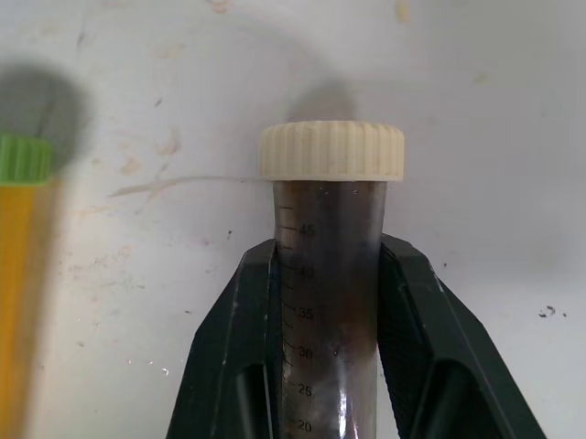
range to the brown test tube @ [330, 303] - 8.0 cm
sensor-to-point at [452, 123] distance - 9.9 cm
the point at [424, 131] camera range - 10.0 cm
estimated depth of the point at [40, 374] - 11.6 cm
